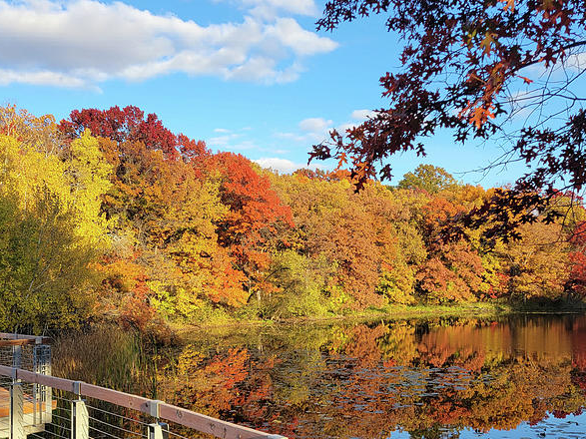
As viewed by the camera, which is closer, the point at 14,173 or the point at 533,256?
the point at 14,173

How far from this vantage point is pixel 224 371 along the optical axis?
17.3m

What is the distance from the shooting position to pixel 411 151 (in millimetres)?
4700

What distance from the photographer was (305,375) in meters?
16.7

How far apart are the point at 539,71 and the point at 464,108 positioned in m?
0.74

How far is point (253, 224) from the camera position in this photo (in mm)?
32608

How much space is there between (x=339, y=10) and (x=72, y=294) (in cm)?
1502

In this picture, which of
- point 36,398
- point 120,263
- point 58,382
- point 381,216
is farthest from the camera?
point 381,216

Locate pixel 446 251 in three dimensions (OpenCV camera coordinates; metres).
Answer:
(10.82, 2.31, 41.30)

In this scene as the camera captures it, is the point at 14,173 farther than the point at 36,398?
Yes

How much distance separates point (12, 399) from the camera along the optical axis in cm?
570

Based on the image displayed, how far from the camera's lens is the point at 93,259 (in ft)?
64.7

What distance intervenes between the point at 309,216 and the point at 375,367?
19.0m

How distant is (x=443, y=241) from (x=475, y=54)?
1.89 metres

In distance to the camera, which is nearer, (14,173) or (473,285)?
(14,173)

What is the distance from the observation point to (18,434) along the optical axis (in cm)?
566

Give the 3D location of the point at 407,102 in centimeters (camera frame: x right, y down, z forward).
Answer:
(83, -84, 431)

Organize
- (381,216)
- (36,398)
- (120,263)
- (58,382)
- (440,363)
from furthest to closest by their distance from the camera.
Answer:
(381,216)
(120,263)
(440,363)
(36,398)
(58,382)

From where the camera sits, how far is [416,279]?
140 feet

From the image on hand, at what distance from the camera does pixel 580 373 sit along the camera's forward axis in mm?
16827

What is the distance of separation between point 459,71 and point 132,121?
31.3m

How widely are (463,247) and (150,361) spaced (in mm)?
29353

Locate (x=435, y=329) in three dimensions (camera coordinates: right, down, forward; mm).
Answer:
(7672, 5939, 31274)
